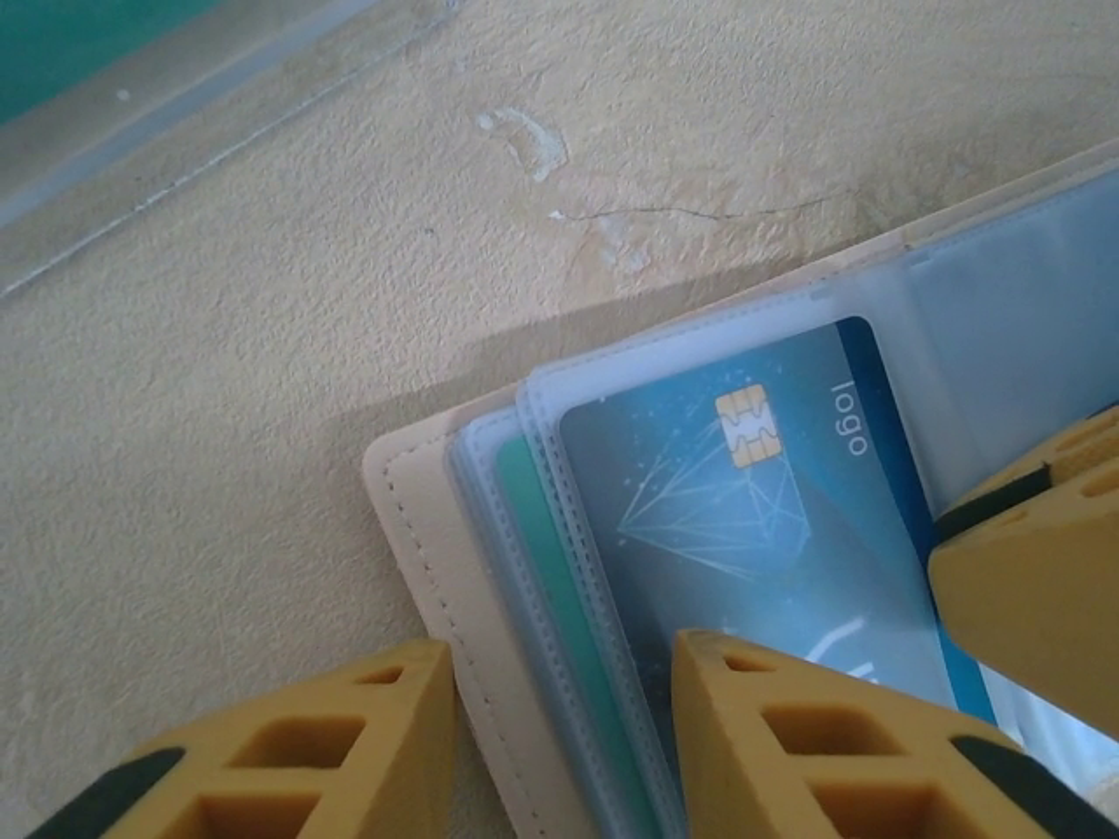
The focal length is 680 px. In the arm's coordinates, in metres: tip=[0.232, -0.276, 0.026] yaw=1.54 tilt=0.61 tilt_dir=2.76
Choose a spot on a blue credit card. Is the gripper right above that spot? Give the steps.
Blue credit card: pixel (752, 497)
Where the gripper would land: (556, 661)
Offset right in the picture: about 0.028 m
Offset up in the picture: about 0.023 m
Picture right, in the arm's axes = (cos(yaw), sin(yaw)) = (cos(1.54), sin(1.54)) = (0.031, 1.000)
Picture up, in the arm's axes = (-sin(yaw), cos(yaw)) = (-1.000, 0.031)
Move = offset right * picture right + offset up * picture up = 0.028 * (0.031, 1.000) + 0.023 * (-1.000, 0.031) = (-0.022, 0.029) m
Goal = tip + move = (0.232, -0.276) + (-0.022, 0.029) = (0.210, -0.247) m
Length of the move = sqrt((-0.022)^2 + 0.029^2) = 0.036 m
Lined up (within 0.02 m)? 0.036 >= 0.02, so no
